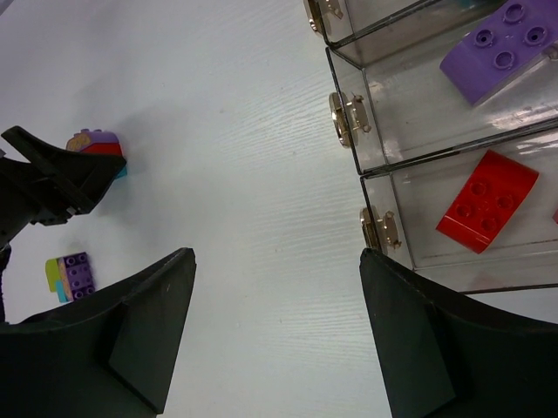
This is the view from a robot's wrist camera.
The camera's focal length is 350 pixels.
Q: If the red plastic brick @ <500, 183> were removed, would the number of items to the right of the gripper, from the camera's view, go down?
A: yes
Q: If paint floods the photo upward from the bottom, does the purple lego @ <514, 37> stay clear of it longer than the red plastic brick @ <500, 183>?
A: yes
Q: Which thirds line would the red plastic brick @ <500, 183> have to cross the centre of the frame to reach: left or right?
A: left
